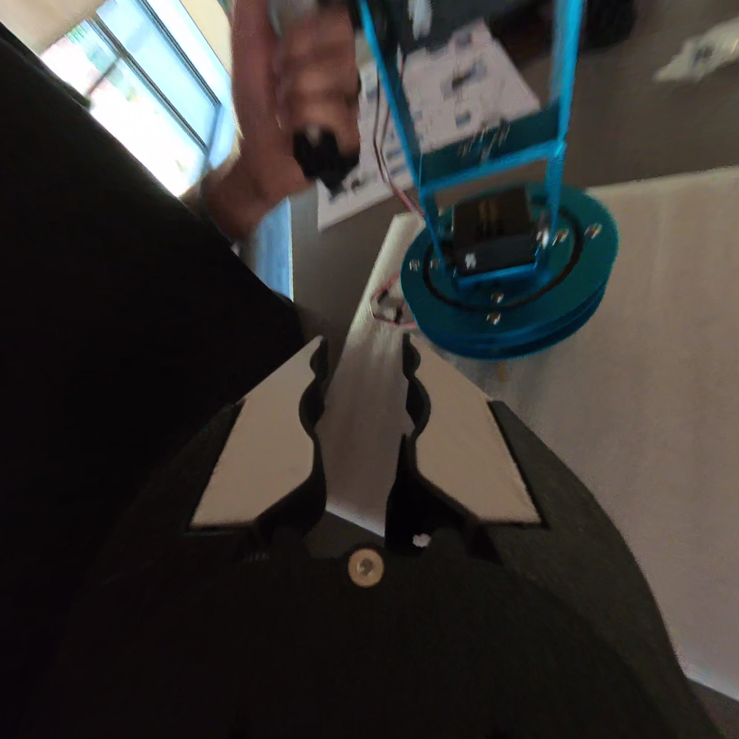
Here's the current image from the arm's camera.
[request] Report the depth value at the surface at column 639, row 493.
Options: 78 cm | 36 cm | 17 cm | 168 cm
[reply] 17 cm
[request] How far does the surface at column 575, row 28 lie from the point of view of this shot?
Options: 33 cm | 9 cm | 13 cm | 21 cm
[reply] 9 cm
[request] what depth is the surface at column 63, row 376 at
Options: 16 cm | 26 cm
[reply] 16 cm
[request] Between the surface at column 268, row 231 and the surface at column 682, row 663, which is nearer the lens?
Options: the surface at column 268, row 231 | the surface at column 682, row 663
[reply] the surface at column 682, row 663
